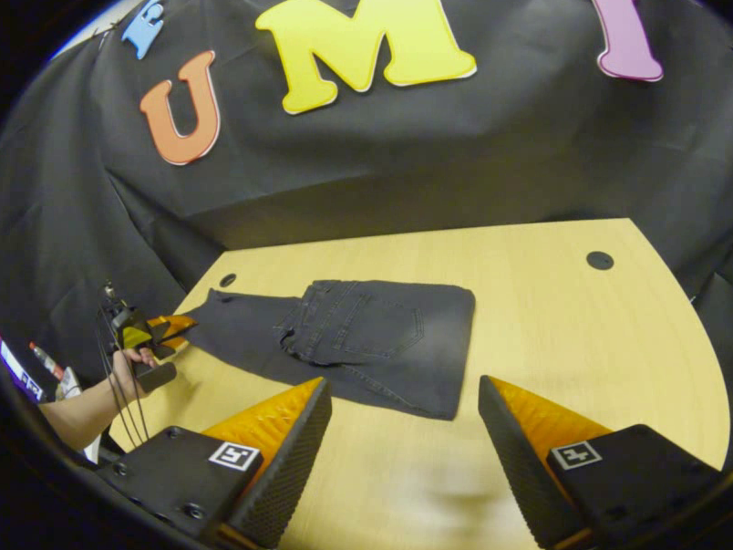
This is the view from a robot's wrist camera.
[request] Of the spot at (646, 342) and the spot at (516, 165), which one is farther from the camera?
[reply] the spot at (516, 165)
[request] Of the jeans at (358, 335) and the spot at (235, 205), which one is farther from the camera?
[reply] the spot at (235, 205)
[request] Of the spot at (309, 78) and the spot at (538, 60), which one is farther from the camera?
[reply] the spot at (309, 78)
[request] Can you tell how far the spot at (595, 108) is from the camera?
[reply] about 30.7 cm
